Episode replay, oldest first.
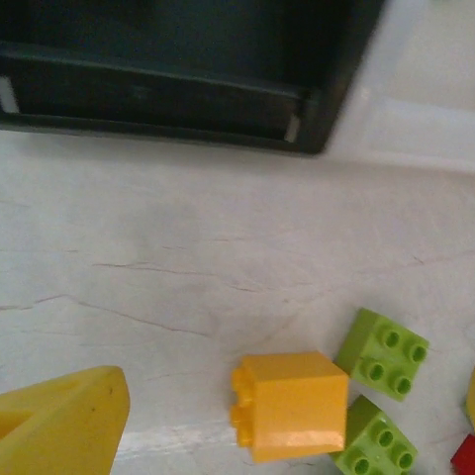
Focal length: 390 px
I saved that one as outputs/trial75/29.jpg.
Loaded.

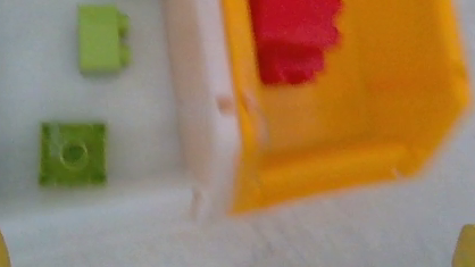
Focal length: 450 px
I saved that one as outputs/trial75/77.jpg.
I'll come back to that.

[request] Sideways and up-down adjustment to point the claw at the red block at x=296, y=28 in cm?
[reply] 3.2 cm right, then 0.3 cm up
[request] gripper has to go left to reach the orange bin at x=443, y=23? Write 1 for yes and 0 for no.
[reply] 0
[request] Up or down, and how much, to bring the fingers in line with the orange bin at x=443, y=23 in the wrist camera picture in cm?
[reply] 0.2 cm up
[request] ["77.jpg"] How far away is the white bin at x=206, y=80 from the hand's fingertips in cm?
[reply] about 9.9 cm
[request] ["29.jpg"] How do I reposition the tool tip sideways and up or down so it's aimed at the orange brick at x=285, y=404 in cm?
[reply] 0.4 cm left, then 5.0 cm down
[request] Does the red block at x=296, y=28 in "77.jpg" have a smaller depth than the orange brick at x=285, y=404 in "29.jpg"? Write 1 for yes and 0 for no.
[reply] 0
